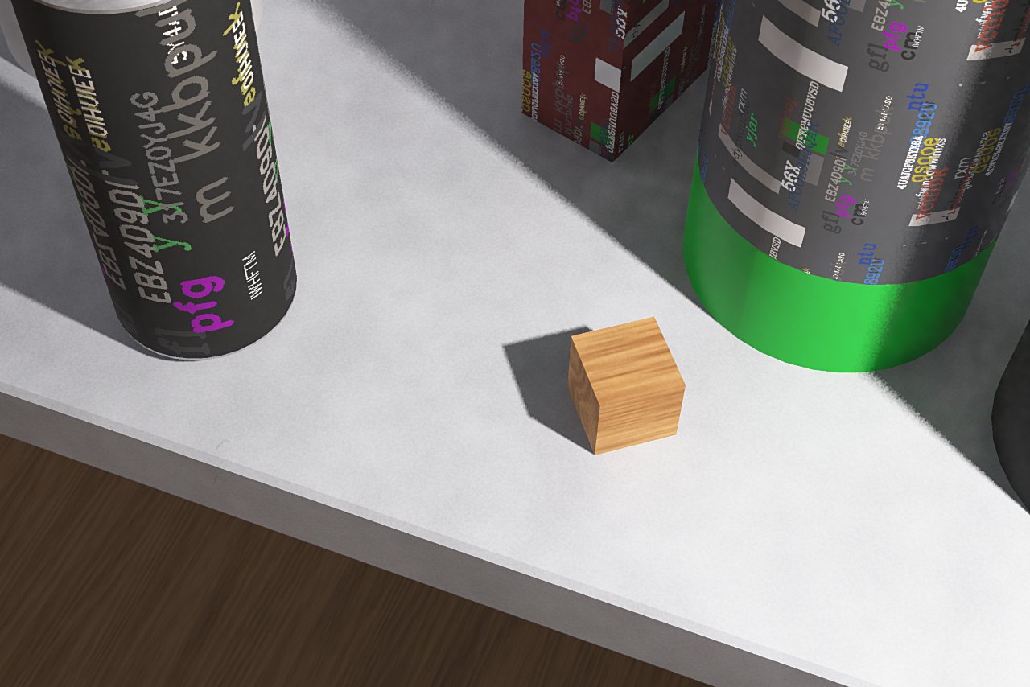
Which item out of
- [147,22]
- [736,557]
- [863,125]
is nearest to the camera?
[147,22]

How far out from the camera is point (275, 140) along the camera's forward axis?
18.34 inches

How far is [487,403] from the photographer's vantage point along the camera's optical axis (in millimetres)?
406

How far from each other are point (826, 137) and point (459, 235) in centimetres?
13.4

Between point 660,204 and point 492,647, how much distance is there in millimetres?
659

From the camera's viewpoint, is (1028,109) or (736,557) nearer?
(1028,109)

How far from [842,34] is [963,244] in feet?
0.270

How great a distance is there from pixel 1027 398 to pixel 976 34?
0.108 m

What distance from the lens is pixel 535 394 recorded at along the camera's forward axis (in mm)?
408

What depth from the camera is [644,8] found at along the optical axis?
420 mm

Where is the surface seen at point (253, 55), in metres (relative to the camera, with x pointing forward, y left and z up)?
(0.348, 0.063, 0.069)

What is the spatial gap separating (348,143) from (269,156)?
9.3 centimetres

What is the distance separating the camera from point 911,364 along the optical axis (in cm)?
41.6

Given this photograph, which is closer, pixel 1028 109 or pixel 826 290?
pixel 1028 109

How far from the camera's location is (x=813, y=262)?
0.379 metres

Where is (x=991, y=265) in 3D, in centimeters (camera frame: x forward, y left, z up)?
(43.8, -14.4, 2.3)

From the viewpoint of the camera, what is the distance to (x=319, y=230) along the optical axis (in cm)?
44.3

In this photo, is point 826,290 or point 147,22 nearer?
point 147,22

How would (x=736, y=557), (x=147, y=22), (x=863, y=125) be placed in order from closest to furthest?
(x=147, y=22)
(x=863, y=125)
(x=736, y=557)

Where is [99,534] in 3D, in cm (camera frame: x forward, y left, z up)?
(110.4, 31.7, -14.6)

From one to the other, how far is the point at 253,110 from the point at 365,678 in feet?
2.443

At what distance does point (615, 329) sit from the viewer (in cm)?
39.2

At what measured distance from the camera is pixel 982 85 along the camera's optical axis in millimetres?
326
